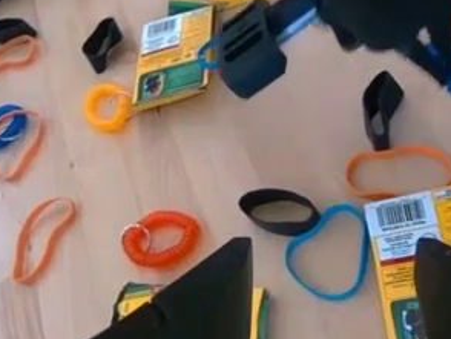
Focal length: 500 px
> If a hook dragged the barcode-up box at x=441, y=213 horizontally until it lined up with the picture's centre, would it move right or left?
left
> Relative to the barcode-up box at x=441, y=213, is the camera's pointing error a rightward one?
no
